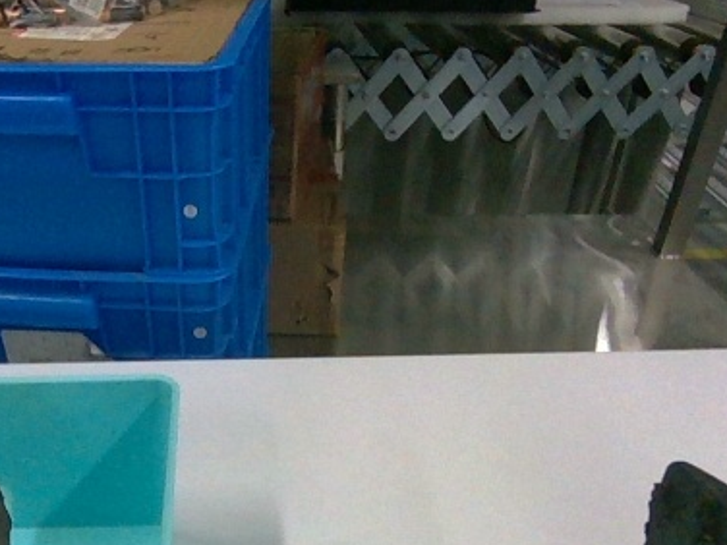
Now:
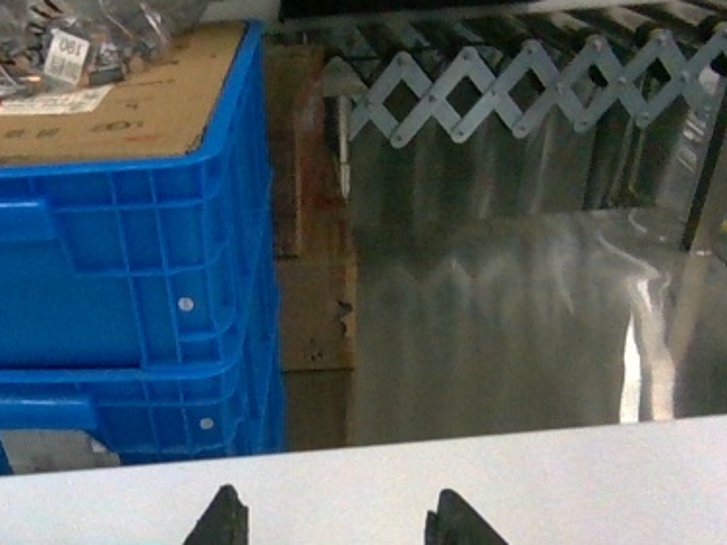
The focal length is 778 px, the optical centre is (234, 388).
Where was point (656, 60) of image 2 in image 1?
[638, 75]
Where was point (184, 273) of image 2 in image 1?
[192, 179]
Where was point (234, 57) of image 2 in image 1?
[248, 4]
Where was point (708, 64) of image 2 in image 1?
[687, 84]
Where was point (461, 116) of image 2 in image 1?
[452, 115]
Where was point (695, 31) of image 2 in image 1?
[676, 52]
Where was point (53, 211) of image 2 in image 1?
[76, 108]
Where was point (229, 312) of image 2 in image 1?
[228, 228]
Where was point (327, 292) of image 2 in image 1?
[316, 257]
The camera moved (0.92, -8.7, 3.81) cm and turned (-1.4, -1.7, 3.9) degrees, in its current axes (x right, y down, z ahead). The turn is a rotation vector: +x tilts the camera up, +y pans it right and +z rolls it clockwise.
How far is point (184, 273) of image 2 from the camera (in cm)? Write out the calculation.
Same point in image 1: (192, 179)
Lens distortion: small
Corrected for the turn = (192, 179) rotated by (1.4, 1.7, -3.9) degrees = (200, 161)
Parallax in y = 161 - 273 = -112 px
Pixels from centre = 161 - 388 = -227 px
Depth = (focal length * move down - pixels from centre * move ahead) / parallax = (778 * (-8.7) - (-227) * 3.81) / (-112) = (-6768.6 - (-864.87)) / (-112) = -5903.73 / (-112) = 52.7 cm
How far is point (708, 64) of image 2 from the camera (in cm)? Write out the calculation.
Same point in image 1: (687, 84)
Lens distortion: small
Corrected for the turn = (687, 84) rotated by (1.4, 1.7, -3.9) degrees = (700, 24)
Parallax in y = 24 - 64 = -40 px
Pixels from centre = 24 - 388 = -364 px
Depth = (focal length * move down - pixels from centre * move ahead) / parallax = (778 * (-8.7) - (-364) * 3.81) / (-40) = (-6768.6 - (-1386.84)) / (-40) = -5381.76 / (-40) = 134.5 cm
